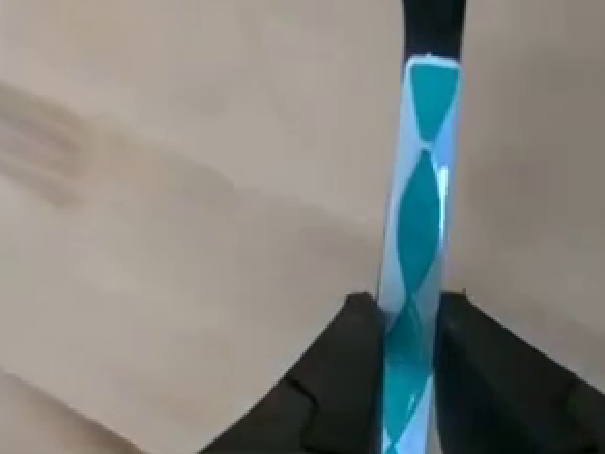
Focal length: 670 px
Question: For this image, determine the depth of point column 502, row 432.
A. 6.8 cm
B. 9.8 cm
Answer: A

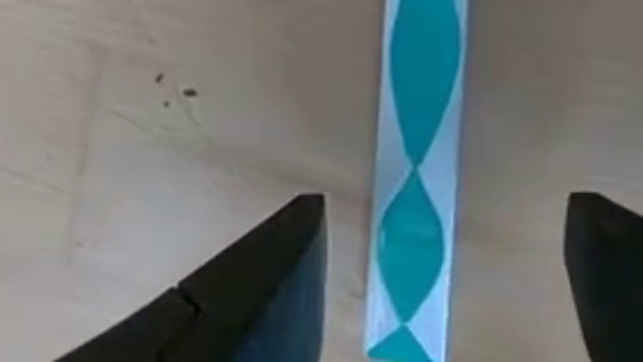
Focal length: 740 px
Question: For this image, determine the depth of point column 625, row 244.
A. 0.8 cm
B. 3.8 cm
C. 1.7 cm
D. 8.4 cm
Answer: D

